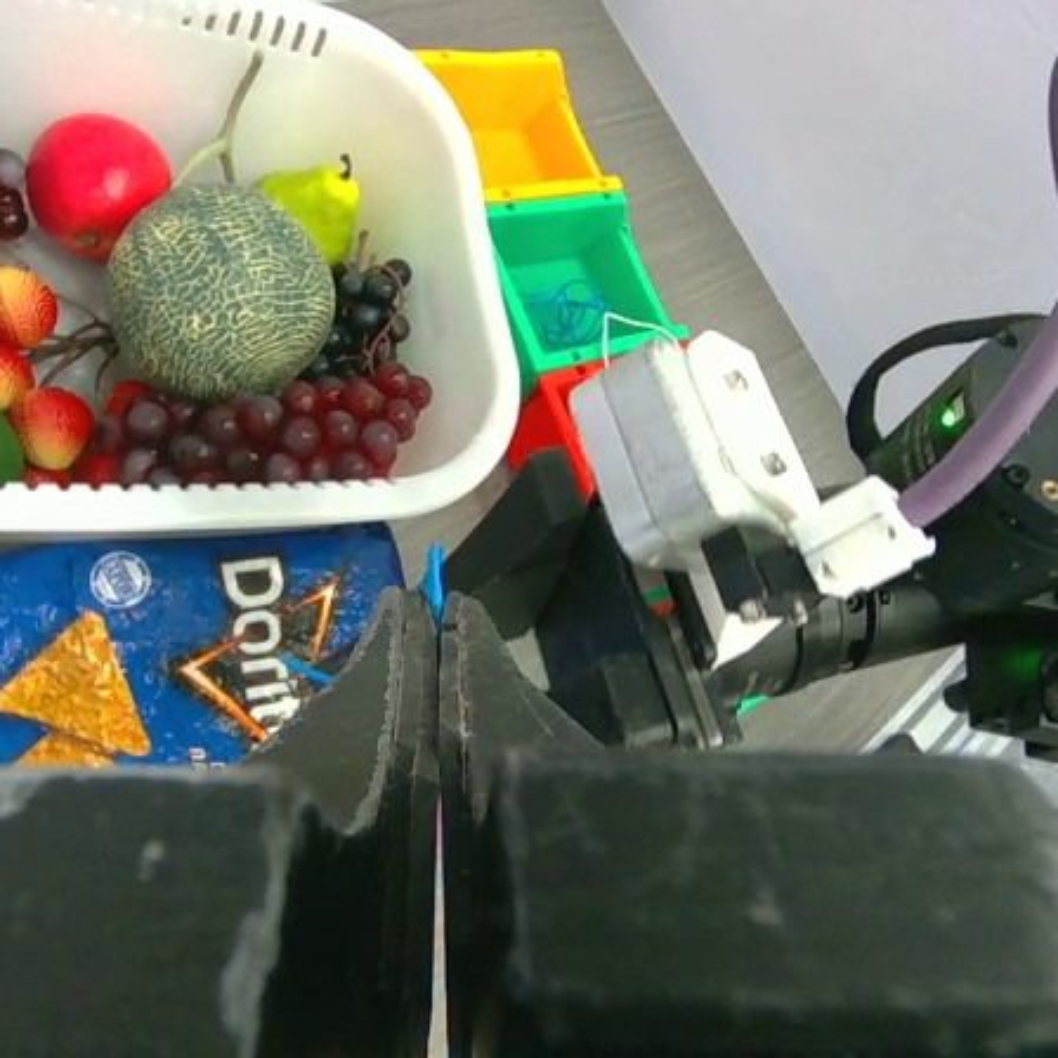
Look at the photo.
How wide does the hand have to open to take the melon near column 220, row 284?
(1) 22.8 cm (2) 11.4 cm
2
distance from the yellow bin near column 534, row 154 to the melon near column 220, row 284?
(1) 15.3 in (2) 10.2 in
1
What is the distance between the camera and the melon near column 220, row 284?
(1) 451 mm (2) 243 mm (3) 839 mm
1
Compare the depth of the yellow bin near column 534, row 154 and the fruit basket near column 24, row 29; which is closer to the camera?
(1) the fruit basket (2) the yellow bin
1
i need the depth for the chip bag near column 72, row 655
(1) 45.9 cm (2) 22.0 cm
1
